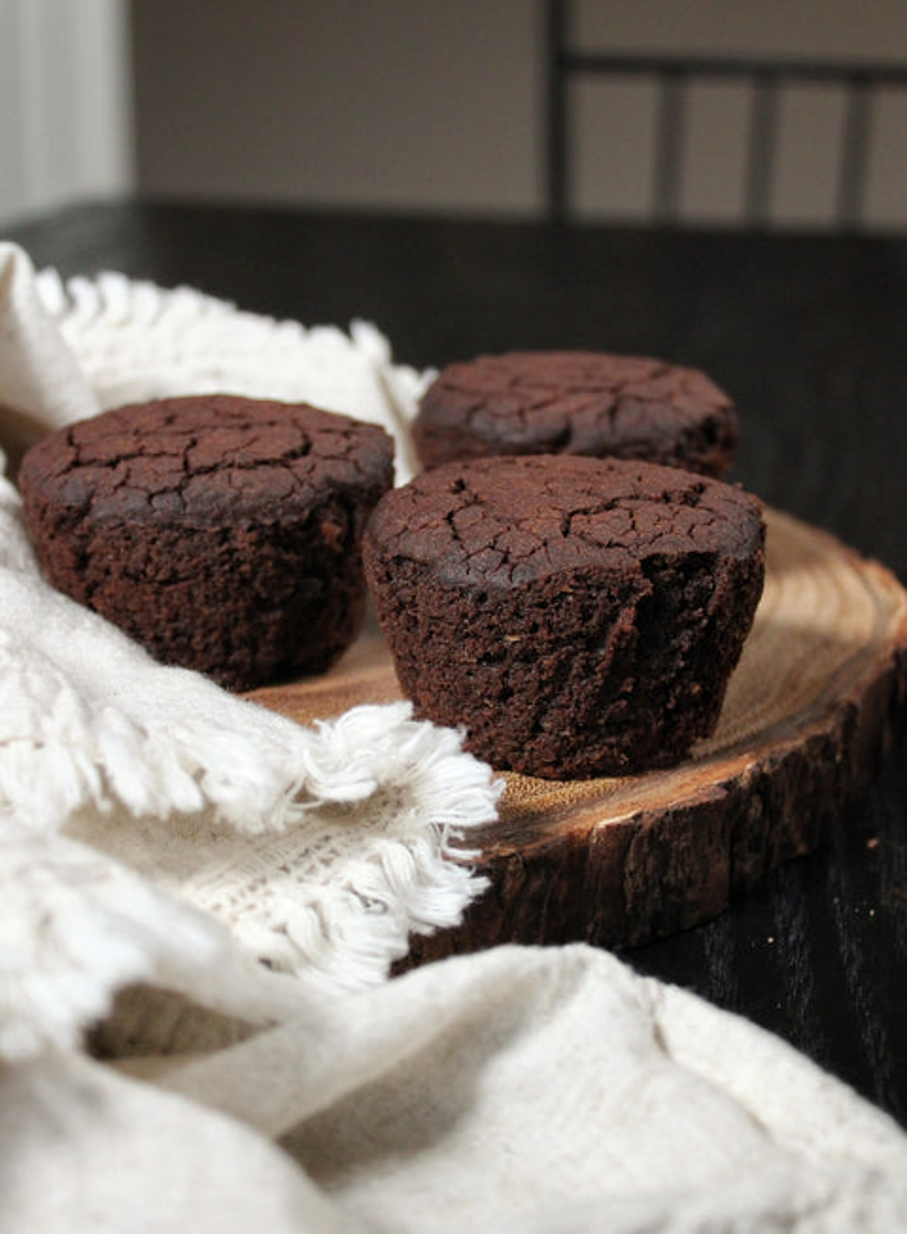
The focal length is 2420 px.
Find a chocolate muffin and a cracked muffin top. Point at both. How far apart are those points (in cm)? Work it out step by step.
Chocolate muffin: pixel (567, 607), depth ≈ 42.2 cm
Cracked muffin top: pixel (560, 516), depth ≈ 43.3 cm
Gap across the image ≈ 1.6 cm
Depth gap = 43.3 − 42.2 = 1.1 cm
Straight-line distance = √(gap across the image² + depth gap²) = √(1.6² + 1.1²) = 1.9 cm
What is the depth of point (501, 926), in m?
0.41
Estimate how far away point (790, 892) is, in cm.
44.0
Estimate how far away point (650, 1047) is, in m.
0.37
